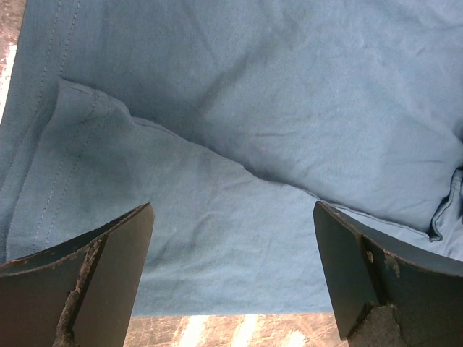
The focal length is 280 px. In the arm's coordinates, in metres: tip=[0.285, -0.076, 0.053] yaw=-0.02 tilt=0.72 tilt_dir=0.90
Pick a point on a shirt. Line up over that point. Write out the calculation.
Shirt: at (238, 144)
Where the gripper would land: (205, 187)
Error right in the picture ≈ 0.027 m
Error up in the picture ≈ 0.025 m
Picture right, in the arm's axes = (cos(yaw), sin(yaw)) = (cos(-0.02), sin(-0.02)) = (1.000, -0.020)
Picture up, in the arm's axes = (-sin(yaw), cos(yaw)) = (0.020, 1.000)
Move = error right * picture right + error up * picture up = 0.027 * (1.000, -0.020) + 0.025 * (0.020, 1.000) = (0.028, 0.024) m
Goal = tip + move = (0.285, -0.076) + (0.028, 0.024) = (0.313, -0.052) m
Distance to move = sqrt(0.028^2 + 0.024^2) = 0.037 m
Lined up to begin with (within 0.02 m)? 0.037 >= 0.02, so no
